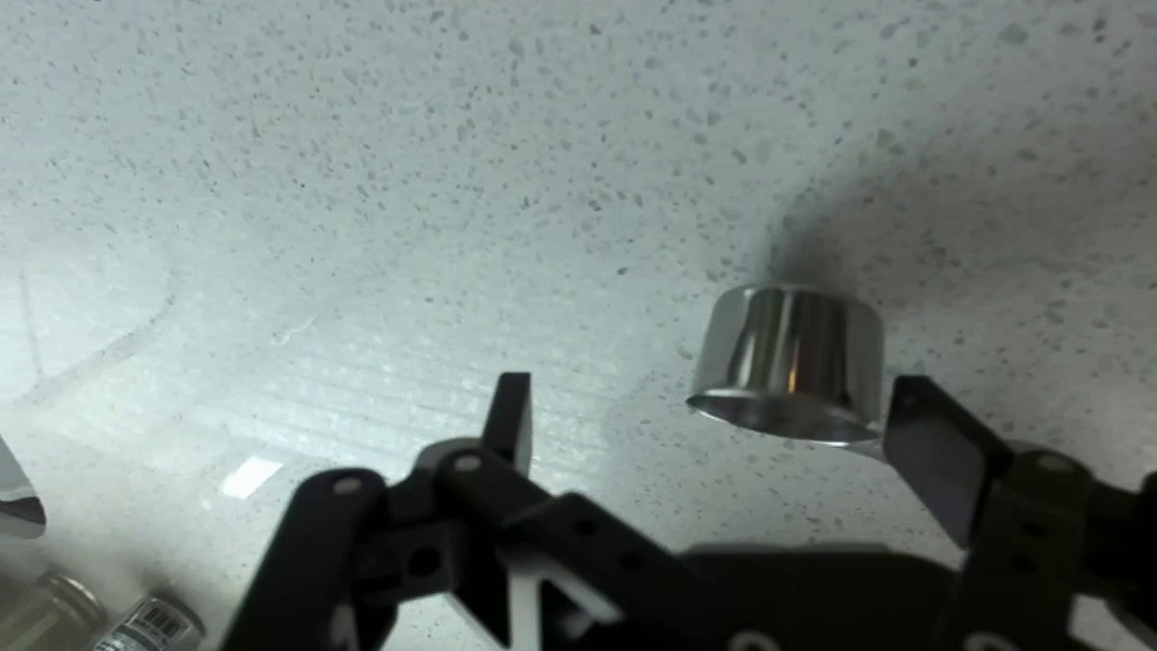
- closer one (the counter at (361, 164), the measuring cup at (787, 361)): the measuring cup
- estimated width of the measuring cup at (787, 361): 48 mm
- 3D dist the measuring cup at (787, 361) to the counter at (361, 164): 163 mm
